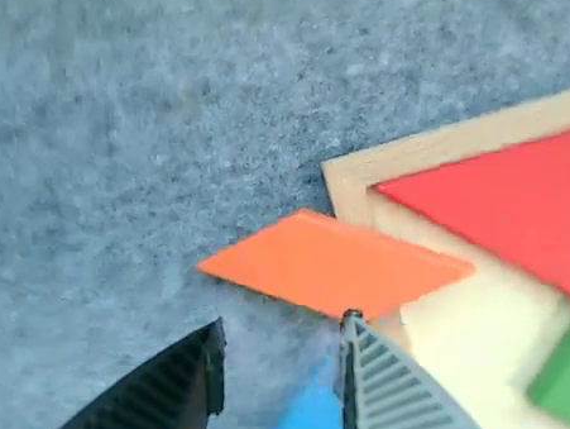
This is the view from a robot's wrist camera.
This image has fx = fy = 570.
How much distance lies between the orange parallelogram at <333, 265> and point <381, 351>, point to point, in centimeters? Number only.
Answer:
4.2
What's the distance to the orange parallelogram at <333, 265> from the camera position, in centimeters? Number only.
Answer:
15.3
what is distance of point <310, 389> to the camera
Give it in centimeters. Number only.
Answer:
16.2
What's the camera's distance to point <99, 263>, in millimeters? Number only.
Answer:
166
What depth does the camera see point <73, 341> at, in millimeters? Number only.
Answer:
170
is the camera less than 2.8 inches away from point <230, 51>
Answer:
No.
